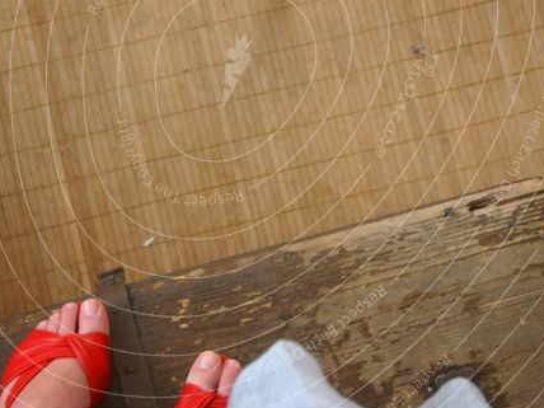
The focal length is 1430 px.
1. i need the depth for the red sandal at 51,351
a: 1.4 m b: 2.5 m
a
